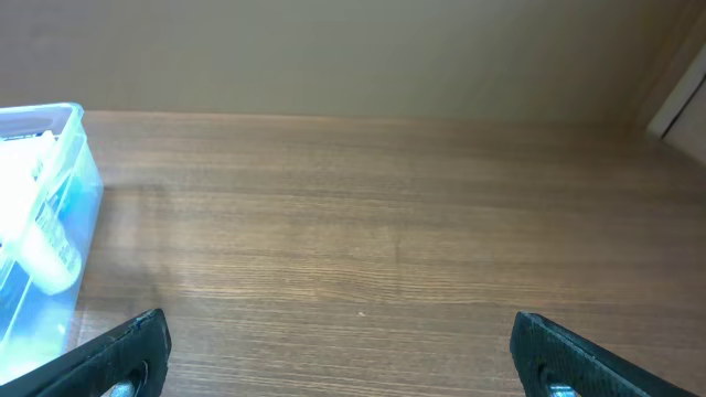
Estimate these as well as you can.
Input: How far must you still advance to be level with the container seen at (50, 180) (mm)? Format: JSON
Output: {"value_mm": 174}
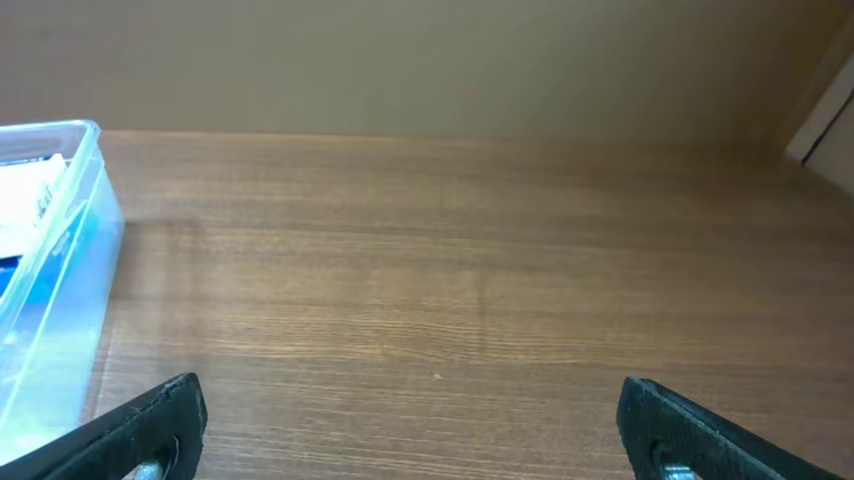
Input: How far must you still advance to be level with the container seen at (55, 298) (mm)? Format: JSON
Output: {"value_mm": 141}
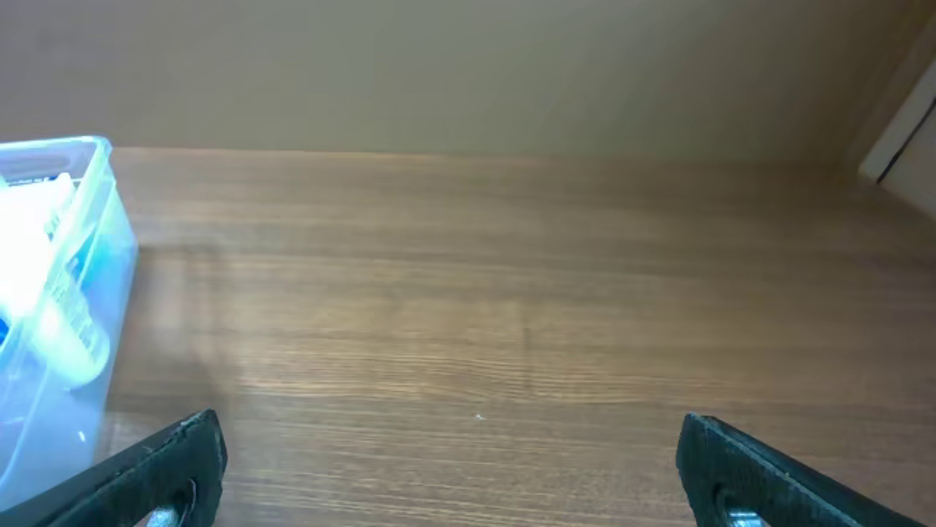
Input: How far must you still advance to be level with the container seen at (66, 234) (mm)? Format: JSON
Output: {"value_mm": 174}
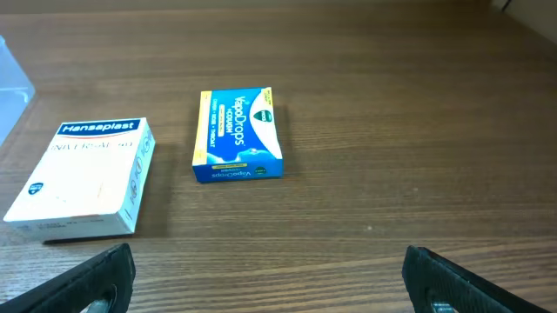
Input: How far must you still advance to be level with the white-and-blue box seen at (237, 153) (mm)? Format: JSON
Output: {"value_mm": 161}
